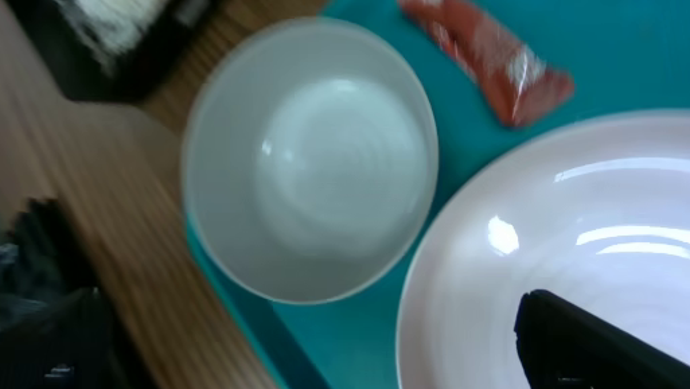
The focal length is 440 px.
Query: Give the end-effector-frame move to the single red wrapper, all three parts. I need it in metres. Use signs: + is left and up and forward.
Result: -0.08, +0.03, +0.12
